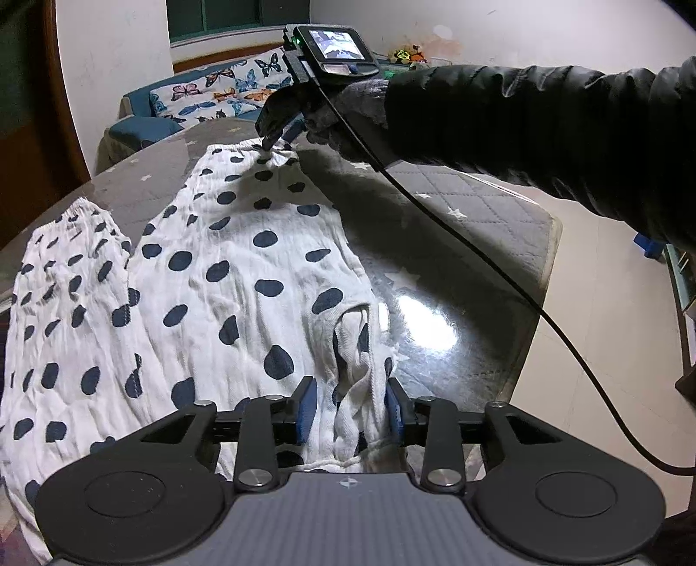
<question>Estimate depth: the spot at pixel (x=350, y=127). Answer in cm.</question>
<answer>About 28.8 centimeters</answer>
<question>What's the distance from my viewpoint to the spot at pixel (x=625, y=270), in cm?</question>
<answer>About 131.5 centimeters</answer>
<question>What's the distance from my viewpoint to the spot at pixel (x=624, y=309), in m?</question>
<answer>About 1.124 meters</answer>
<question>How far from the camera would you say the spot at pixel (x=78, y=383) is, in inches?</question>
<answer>About 6.3 inches</answer>
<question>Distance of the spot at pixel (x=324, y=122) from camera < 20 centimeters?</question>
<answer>No</answer>
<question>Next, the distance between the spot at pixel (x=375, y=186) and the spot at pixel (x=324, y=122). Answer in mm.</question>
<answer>About 91 millimeters</answer>
